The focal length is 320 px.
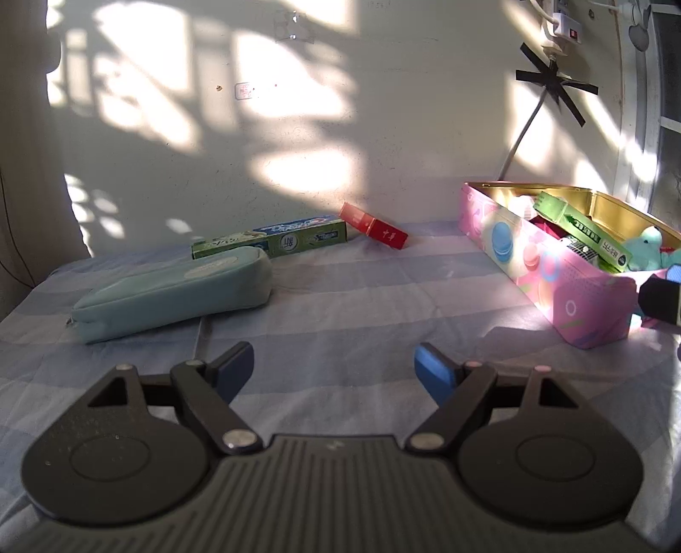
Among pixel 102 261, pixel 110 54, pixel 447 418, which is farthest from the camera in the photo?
pixel 102 261

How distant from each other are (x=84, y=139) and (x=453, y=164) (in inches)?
23.34

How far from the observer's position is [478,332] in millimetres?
244

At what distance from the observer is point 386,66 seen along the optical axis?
37.1 cm

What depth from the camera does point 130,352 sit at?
0.242 m

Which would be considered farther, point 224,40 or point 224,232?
point 224,232

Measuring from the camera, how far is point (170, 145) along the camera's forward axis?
39.1 cm

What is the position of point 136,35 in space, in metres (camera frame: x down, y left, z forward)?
(-0.342, 0.282, 0.292)

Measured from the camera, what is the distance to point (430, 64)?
37.3cm

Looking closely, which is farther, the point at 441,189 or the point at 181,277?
the point at 441,189

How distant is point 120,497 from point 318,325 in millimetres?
235

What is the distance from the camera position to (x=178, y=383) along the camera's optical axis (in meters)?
0.081

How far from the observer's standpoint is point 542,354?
0.687 feet

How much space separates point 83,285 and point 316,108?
42.4 cm

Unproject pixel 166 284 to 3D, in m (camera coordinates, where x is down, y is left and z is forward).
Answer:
(0.010, 0.152, 0.261)

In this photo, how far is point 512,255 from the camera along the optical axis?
307mm

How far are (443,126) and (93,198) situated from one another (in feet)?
1.874

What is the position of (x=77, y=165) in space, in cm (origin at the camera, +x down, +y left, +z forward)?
(-17.7, 41.8, 37.2)

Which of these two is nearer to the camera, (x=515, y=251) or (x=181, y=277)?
(x=181, y=277)

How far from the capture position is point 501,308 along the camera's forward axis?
0.269 meters

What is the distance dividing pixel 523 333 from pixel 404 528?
0.250 m

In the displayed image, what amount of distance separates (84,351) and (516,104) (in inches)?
26.78

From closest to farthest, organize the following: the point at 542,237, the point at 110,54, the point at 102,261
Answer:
1. the point at 542,237
2. the point at 110,54
3. the point at 102,261
